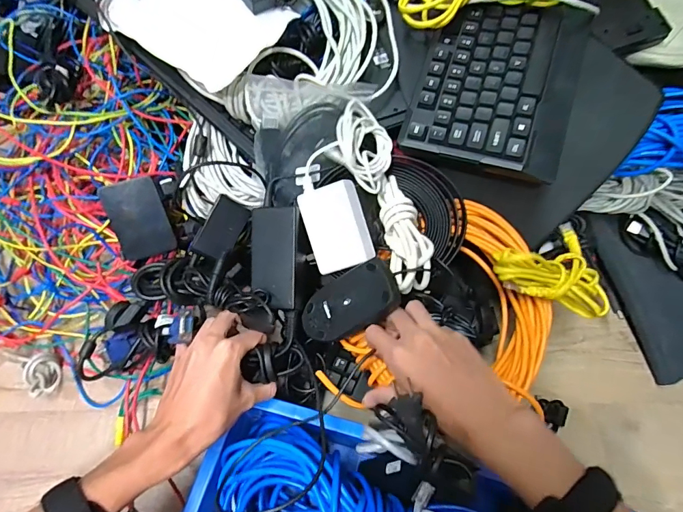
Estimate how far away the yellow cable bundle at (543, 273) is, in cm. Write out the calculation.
Edges: (563, 224), (600, 317)
Physical span ≈ 10.8 cm
Span in the image = √((600 − 563)² + (317 − 224)²) = 100 px
Focal length ≈ 400 px
Distance from the camera = focal length × physical span / span in the image = 400 × 10.8 / 100 = 43.2 cm
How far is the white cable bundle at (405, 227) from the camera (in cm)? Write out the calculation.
Edges: (393, 175), (418, 290)
Physical span ≈ 12.2 cm
Span in the image = √((418 − 393)² + (290 − 175)²) = 118 px
Distance from the camera = focal length × physical span / span in the image = 400 × 12.2 / 118 = 41.4 cm
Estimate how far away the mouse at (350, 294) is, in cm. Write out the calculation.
Edges: (301, 324), (396, 280)
Physical span ≈ 10.6 cm
Span in the image = √((396 − 301)² + (324 − 280)²) = 105 px
Distance from the camera = focal length × physical span / span in the image = 400 × 10.6 / 105 = 40.4 cm
